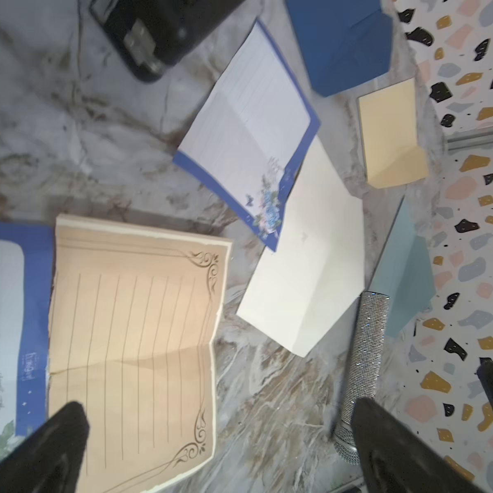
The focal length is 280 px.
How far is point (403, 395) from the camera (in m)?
0.648
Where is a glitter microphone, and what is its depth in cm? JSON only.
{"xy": [366, 353], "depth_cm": 40.5}
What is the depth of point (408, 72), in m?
0.473
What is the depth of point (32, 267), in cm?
15.9
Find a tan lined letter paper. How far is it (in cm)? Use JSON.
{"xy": [137, 341], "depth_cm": 20.8}
